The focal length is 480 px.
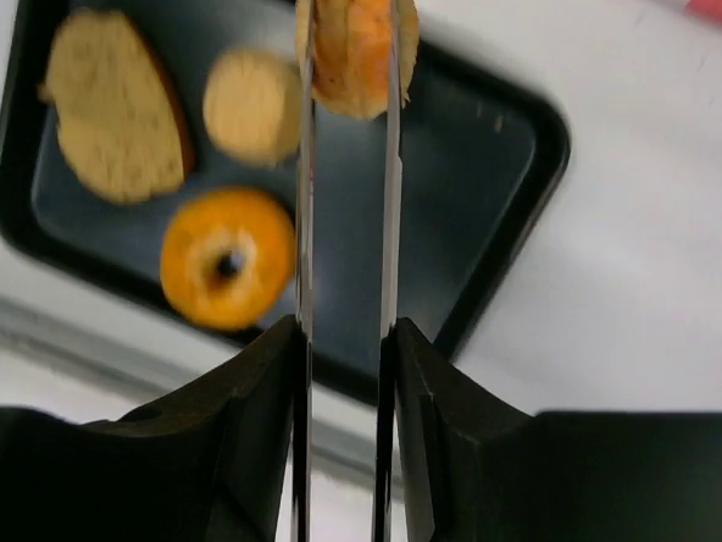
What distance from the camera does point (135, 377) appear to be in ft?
1.281

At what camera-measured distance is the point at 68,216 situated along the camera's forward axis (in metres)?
0.347

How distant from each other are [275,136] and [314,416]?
0.222 m

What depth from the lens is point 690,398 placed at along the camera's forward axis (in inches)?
13.76

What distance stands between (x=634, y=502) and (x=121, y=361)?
1.373 feet

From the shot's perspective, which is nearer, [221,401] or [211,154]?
[221,401]

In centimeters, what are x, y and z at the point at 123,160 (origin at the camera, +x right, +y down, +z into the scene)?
(-15.2, -7.1, 30.6)

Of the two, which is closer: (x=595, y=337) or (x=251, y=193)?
(x=251, y=193)

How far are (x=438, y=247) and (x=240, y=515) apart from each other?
0.867 feet

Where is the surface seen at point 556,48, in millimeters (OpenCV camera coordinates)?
(119, -135, 285)

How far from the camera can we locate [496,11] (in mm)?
282

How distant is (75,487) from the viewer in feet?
0.141

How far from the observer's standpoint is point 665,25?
27.6 centimetres

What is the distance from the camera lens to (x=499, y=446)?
0.140 feet

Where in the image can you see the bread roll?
(351, 50)

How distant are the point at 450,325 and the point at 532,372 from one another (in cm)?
7.4

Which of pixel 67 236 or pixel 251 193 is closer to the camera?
pixel 251 193

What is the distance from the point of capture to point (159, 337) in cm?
37.5
